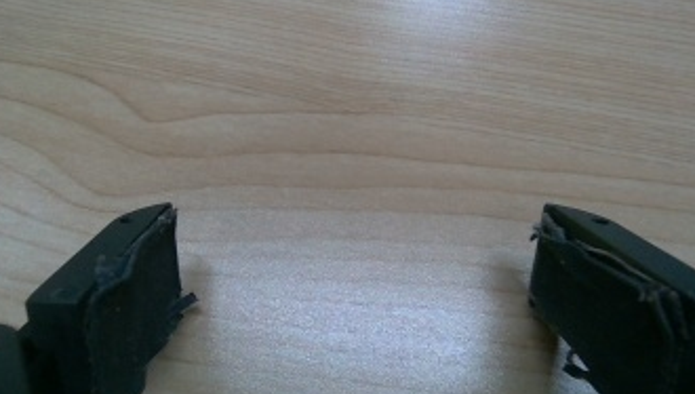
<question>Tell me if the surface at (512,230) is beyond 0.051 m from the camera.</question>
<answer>Yes</answer>
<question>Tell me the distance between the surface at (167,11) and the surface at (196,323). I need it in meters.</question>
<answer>Around 0.107 m</answer>
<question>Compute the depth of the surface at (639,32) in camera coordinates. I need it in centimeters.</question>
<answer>Around 15.7 cm</answer>
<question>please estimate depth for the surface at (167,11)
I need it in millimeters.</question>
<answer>Around 151 mm</answer>
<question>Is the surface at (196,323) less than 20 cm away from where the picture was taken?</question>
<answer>Yes</answer>
